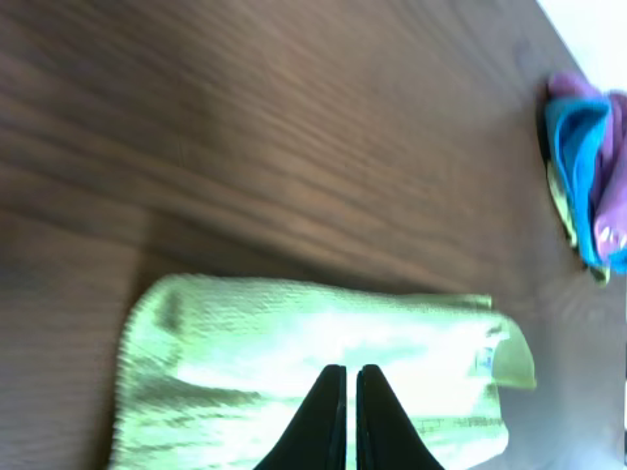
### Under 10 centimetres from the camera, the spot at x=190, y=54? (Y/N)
N

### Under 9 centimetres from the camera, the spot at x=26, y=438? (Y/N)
N

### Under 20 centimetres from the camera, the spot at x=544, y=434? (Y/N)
N

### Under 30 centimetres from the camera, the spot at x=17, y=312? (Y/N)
Y

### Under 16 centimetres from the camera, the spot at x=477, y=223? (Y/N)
N

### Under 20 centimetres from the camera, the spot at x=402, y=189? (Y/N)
N

